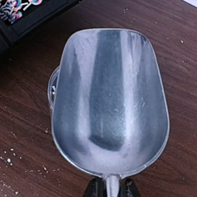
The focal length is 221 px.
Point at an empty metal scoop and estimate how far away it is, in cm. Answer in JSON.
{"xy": [108, 97], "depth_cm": 13.7}
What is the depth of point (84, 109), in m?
0.13
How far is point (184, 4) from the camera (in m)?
0.53
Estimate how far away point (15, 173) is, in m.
0.24
